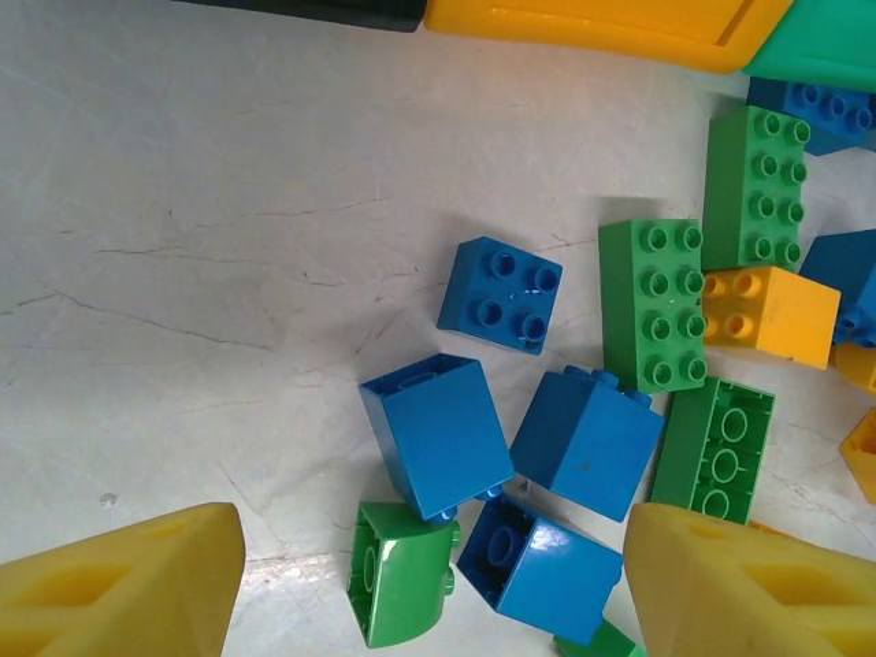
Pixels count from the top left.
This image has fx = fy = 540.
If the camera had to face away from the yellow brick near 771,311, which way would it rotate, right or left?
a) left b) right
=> a)
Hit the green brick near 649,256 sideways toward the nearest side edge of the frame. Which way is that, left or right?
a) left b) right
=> b)
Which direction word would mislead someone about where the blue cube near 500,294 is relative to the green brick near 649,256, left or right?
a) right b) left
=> a)
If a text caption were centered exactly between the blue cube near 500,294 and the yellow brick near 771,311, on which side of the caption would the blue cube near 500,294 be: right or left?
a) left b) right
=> a)
